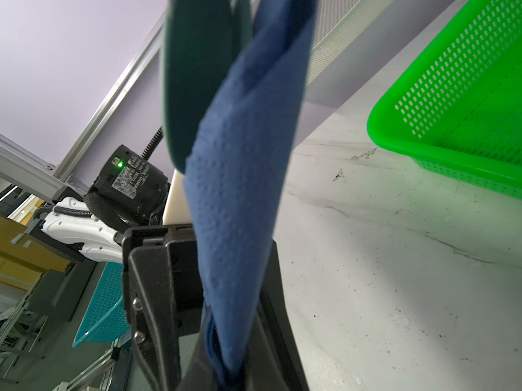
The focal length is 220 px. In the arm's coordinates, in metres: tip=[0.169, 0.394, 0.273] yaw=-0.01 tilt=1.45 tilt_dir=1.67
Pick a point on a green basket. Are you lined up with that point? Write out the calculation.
Green basket: at (462, 111)
Spot straight below the gripper: below the image
Error right in the image ≈ 0.248 m
Error up in the image ≈ 0.266 m
Image right, in the arm's axes = (cos(yaw), sin(yaw)) = (cos(-0.01), sin(-0.01)) = (1.000, -0.010)
Image up, in the arm's axes = (-sin(yaw), cos(yaw)) = (0.010, 1.000)
Move = error right × image right + error up × image up = 0.248 × (1.000, -0.010) + 0.266 × (0.010, 1.000) = (0.251, 0.264) m
New position = tip + move = (0.169, 0.394) + (0.251, 0.264) = (0.420, 0.658) m
Length of the move = √(0.251² + 0.264²) = 0.364 m
Lined up (within 0.02 m)? 0.364 ≥ 0.02, so no
